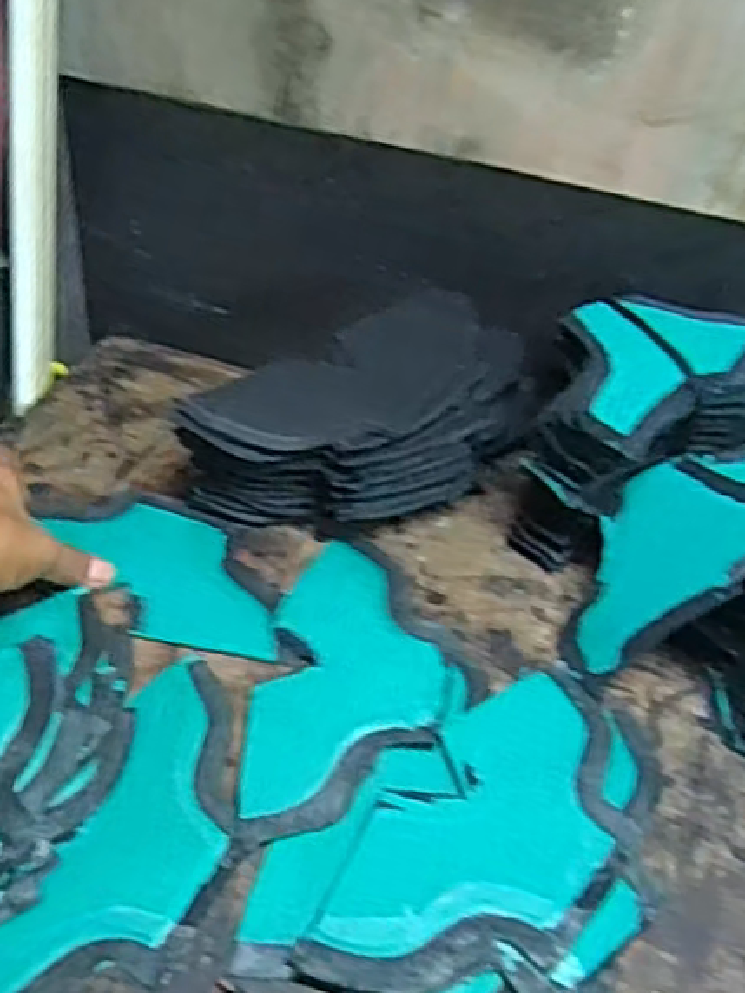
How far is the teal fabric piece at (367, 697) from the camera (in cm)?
48.1
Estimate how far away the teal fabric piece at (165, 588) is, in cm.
54.2
